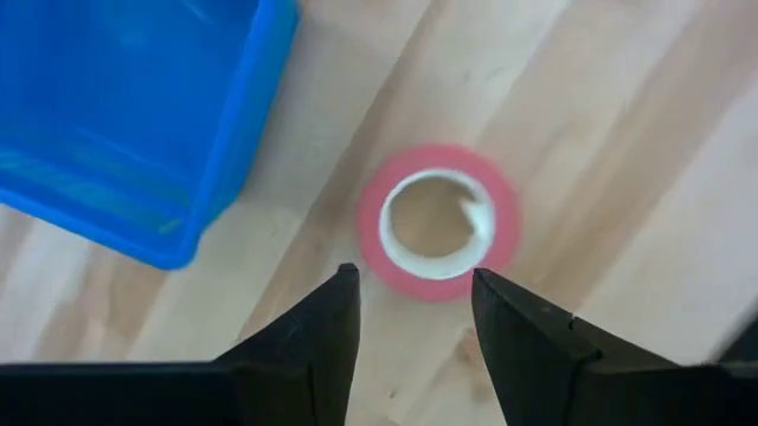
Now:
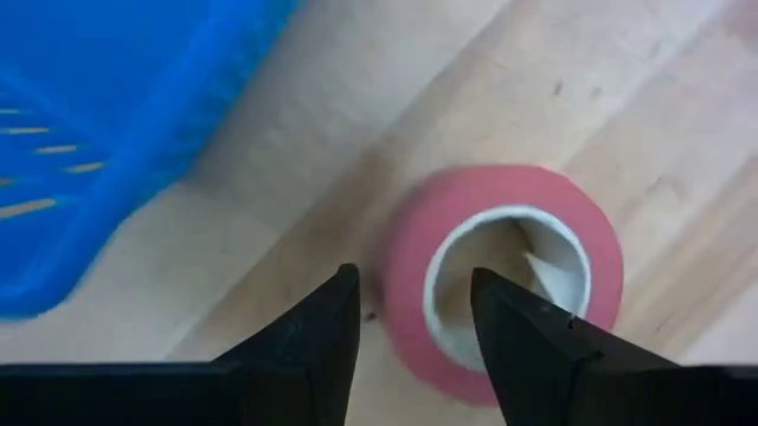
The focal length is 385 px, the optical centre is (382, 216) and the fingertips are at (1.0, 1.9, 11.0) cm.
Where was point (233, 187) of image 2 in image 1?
[269, 194]
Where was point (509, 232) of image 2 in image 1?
[441, 187]
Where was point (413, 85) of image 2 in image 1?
[366, 100]
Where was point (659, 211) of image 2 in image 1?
[569, 148]
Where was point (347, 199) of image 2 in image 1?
[339, 189]
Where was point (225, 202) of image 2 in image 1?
[267, 203]
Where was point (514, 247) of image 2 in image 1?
[447, 196]
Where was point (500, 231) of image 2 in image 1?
[435, 187]
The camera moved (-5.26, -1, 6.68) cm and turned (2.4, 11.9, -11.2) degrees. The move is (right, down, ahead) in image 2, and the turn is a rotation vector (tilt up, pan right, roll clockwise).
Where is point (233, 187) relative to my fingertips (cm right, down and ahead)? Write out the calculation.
Same point in image 1: (269, 194)
Lens distortion: small
With the camera's turn undone = (269, 194) rotated by (-2.4, -11.9, 11.2) degrees = (182, 177)
Disparity in x = 182 − 233 = -51 px
Pixels from centre = 182 − 382 = -200 px
Depth = (focal length × move right − pixels from centre × move ahead) / disparity = (385 × (-5.26) − (-200) × 6.68) / (-51) = (-2025.1 − (-1336)) / (-51) = -689.1 / (-51) = 13.5 cm
Right of the camera = (x − centre x) × depth / focal length = (233 − 382) × 13.5 / 385 = -5.2 cm
Down from the camera = (y − centre y) × depth / focal length = (187 − 216) × 13.5 / 385 = -1.0 cm
From the fingertips = (right, down, depth) − fingertips = (-5.2, -1.0, 13.5) − (1.0, 1.9, 11.0) = (-6.2, -2.9, 2.5) cm
Between the fingers? no
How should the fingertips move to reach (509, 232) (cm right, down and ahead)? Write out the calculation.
Same point in image 1: (441, 187)
Lens distortion: small
With the camera's turn undone = (441, 187) rotated by (-2.4, -11.9, 11.2) degrees = (364, 207)
Disparity in x = 364 − 509 = -145 px
Pixels from centre = 364 − 382 = -18 px
Depth = (focal length × move right − pixels from centre × move ahead) / disparity = (385 × (-5.26) − (-18) × 6.68) / (-145) = (-2025.1 − (-120.24)) / (-145) = -1904.86 / (-145) = 13.1 cm
Right of the camera = (x − centre x) × depth / focal length = (509 − 382) × 13.1 / 385 = 4.3 cm
Down from the camera = (y − centre y) × depth / focal length = (232 − 216) × 13.1 / 385 = 0.5 cm
From the fingertips = (right, down, depth) − fingertips = (4.3, 0.5, 13.1) − (1.0, 1.9, 11.0) = (3.3, -1.4, 2.1) cm
Between the fingers? no
